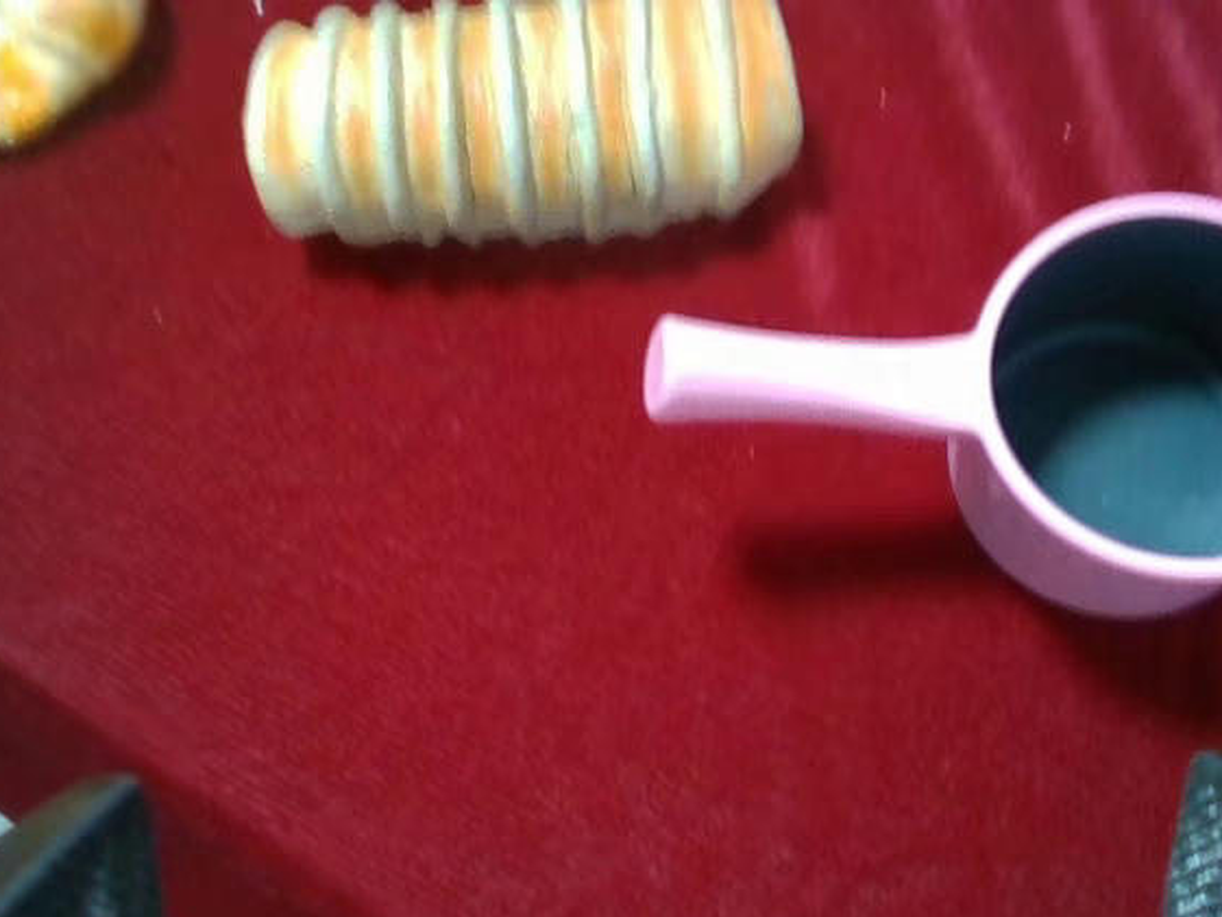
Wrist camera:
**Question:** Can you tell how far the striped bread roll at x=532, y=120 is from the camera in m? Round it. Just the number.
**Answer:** 0.33

